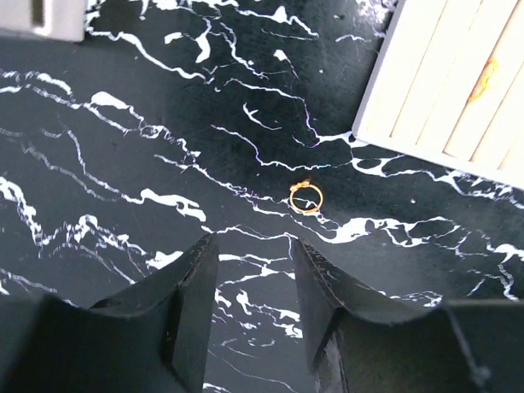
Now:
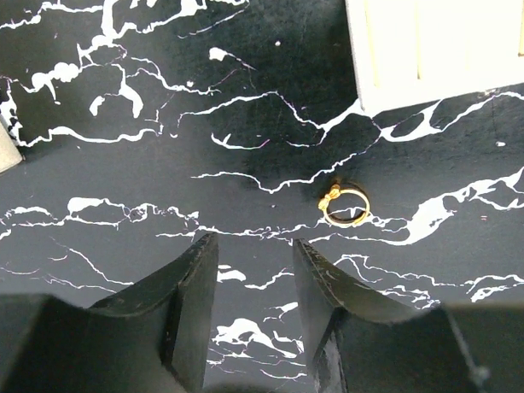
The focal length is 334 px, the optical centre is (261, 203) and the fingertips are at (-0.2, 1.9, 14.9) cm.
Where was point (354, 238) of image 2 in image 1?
[299, 223]
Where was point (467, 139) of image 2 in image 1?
[397, 189]
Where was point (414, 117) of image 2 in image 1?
[375, 160]
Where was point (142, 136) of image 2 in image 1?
[193, 77]
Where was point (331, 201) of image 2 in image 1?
[300, 188]
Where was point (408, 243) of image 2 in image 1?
[331, 242]
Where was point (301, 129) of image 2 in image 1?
[305, 132]
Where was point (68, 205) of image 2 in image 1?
[94, 95]
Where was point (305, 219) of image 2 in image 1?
[274, 194]
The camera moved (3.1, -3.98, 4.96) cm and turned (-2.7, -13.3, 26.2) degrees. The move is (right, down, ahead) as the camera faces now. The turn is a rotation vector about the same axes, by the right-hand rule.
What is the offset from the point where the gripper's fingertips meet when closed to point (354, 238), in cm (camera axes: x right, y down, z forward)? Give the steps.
Same point in image 1: (299, 223)
Lens distortion: small
Corrected for the turn = (299, 223) rotated by (2.7, 13.3, -26.2) degrees = (380, 170)
Parallax in y = 170 - 238 = -68 px
Pixels from centre = 170 - 203 = -33 px
Depth = (focal length * move down - pixels from centre * move ahead) / parallax = (334 * (-3.98) - (-33) * 4.96) / (-68) = (-1329.32 - (-163.68)) / (-68) = -1165.64 / (-68) = 17.1 cm
Right of the camera = (x - centre x) * depth / focal length = (354 - 261) * 17.1 / 334 = 4.8 cm
Down from the camera = (y - centre y) * depth / focal length = (238 - 203) * 17.1 / 334 = 1.8 cm
From the fingertips = (right, down, depth) - fingertips = (4.8, 1.8, 17.1) - (-0.2, 1.9, 14.9) = (5.0, -0.1, 2.2) cm
Between the fingers? no
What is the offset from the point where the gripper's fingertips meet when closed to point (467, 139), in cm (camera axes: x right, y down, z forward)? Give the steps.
Same point in image 1: (397, 189)
Lens distortion: small
Corrected for the turn = (397, 189) rotated by (2.7, 13.3, -26.2) degrees = (469, 85)
Parallax in y = 85 - 139 = -54 px
Pixels from centre = 85 - 203 = -118 px
Depth = (focal length * move down - pixels from centre * move ahead) / parallax = (334 * (-3.98) - (-118) * 4.96) / (-54) = (-1329.32 - (-585.28)) / (-54) = -744.04 / (-54) = 13.8 cm
Right of the camera = (x - centre x) * depth / focal length = (467 - 261) * 13.8 / 334 = 8.5 cm
Down from the camera = (y - centre y) * depth / focal length = (139 - 203) * 13.8 / 334 = -2.6 cm
From the fingertips = (right, down, depth) - fingertips = (8.5, -2.6, 13.8) - (-0.2, 1.9, 14.9) = (8.7, -4.5, -1.1) cm
Between the fingers? no
